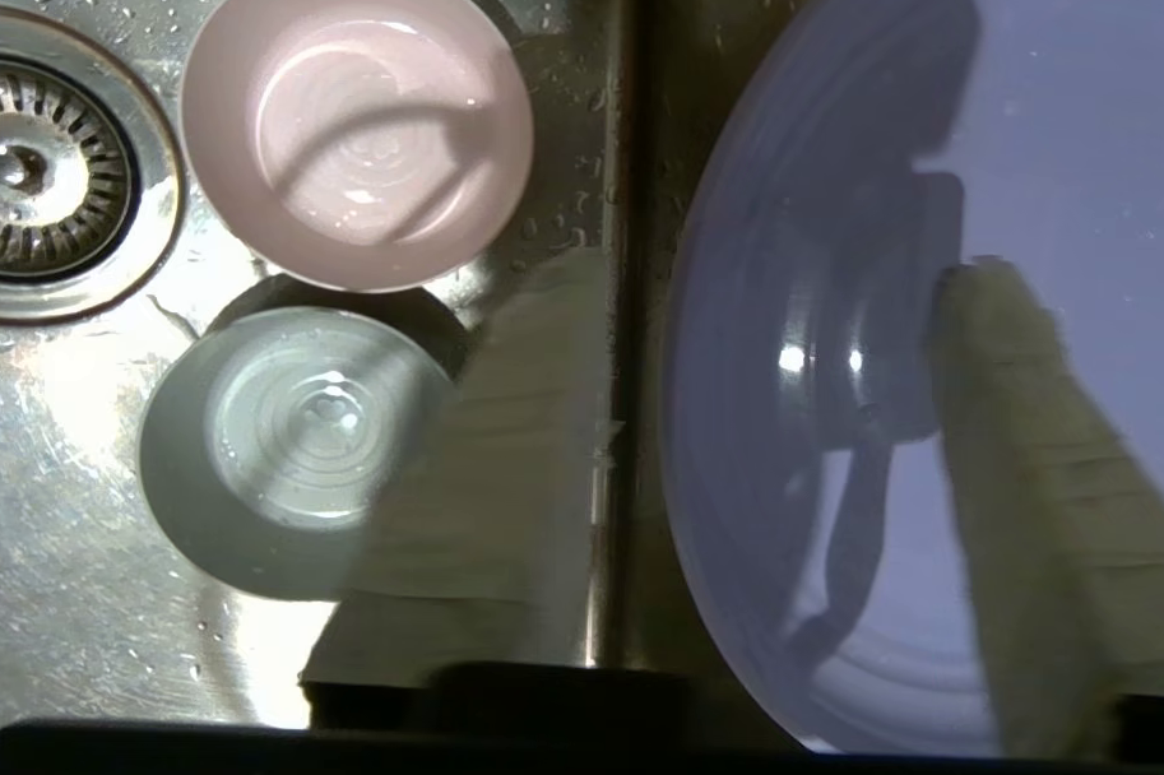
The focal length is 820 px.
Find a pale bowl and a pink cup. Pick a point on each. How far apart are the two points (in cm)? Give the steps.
Pale bowl: at (293, 444), depth ≈ 35.2 cm
Pink cup: at (355, 120), depth ≈ 32.8 cm
Gap across the image ≈ 13.8 cm
Depth gap = 35.2 - 32.8 = 2.4 cm
Straight-line distance = √(gap across the image² + depth gap²) = √(13.8² + 2.4²) = 14.0 cm
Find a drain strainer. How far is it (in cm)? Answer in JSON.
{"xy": [4, 166], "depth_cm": 32.1}
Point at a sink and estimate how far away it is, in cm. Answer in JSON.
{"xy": [0, 586], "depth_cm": 34.2}
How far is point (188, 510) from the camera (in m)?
0.348
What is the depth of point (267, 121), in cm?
32.1
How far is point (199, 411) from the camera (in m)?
0.347
